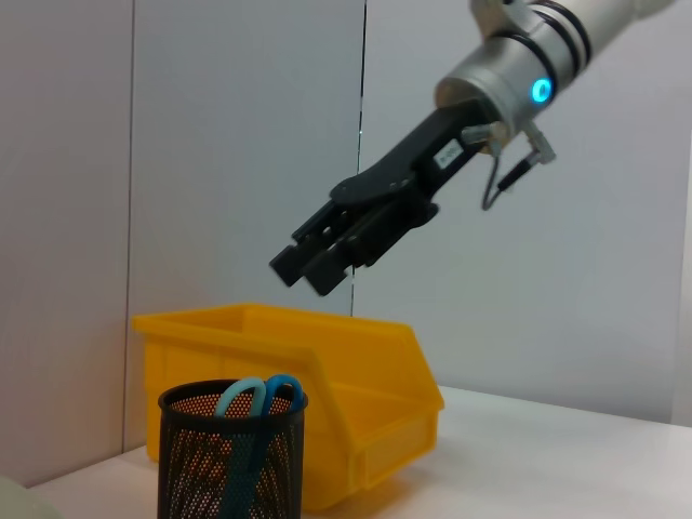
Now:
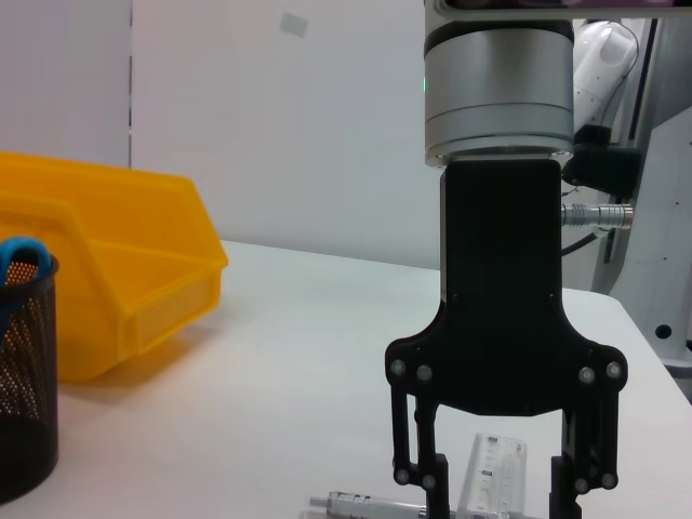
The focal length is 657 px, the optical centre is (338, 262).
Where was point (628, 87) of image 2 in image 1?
out of view
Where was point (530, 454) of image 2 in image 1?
out of view
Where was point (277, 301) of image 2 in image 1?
[493, 448]
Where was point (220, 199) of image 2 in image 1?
[433, 345]
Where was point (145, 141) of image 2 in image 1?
[367, 292]
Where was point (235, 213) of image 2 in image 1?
[448, 359]
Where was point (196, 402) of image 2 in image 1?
out of view
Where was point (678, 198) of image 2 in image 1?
out of view
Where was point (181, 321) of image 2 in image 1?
[402, 460]
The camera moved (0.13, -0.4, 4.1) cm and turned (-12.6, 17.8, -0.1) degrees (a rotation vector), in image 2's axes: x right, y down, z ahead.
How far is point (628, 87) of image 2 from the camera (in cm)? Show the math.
In image 1: out of view, so can't triangulate
Depth ≈ 181.3 cm
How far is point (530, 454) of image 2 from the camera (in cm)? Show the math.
In image 1: out of view, so can't triangulate
Depth ≈ 39.6 cm
